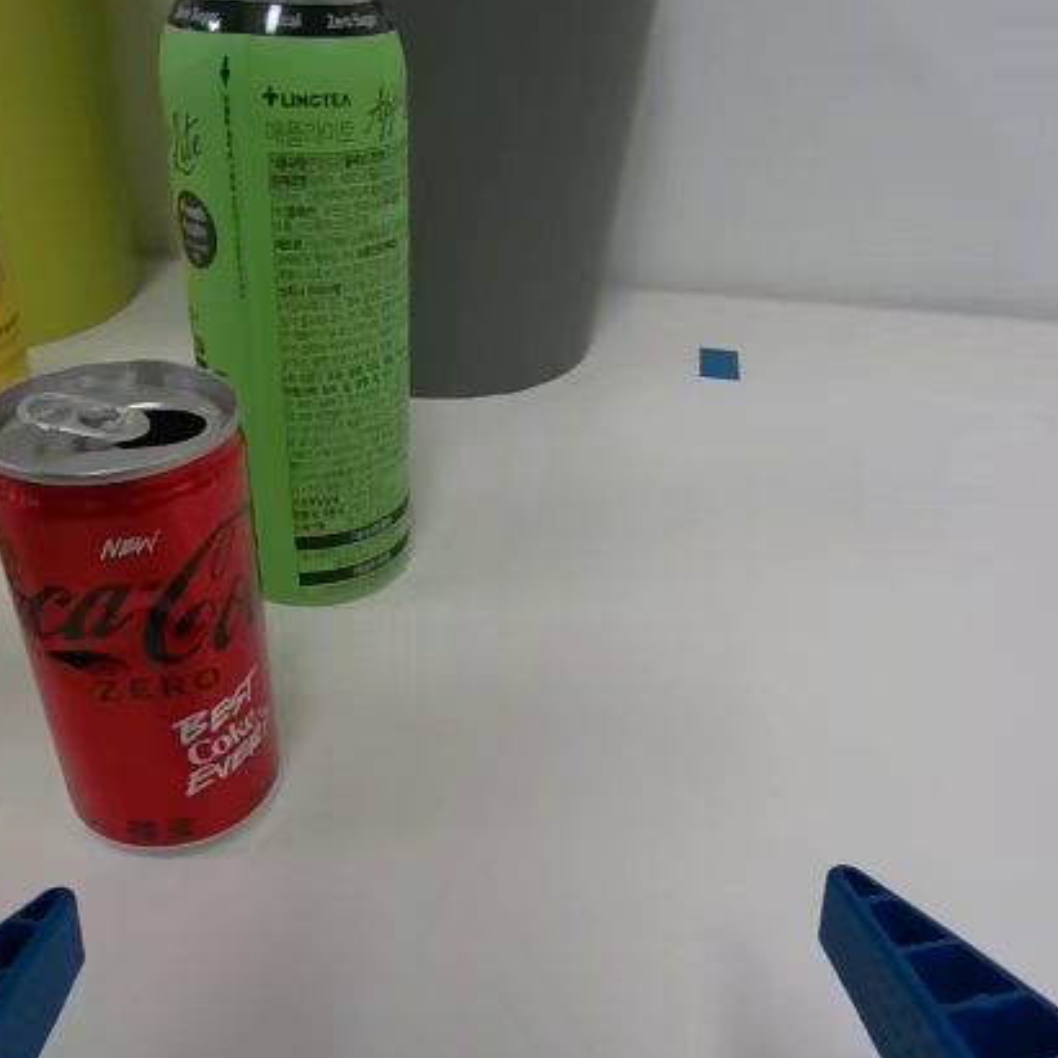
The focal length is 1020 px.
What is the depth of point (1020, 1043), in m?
0.113
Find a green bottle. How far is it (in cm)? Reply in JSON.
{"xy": [287, 114], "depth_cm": 23.9}
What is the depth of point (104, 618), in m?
0.200
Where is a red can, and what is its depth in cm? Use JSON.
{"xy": [122, 535], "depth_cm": 18.8}
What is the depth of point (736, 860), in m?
0.246
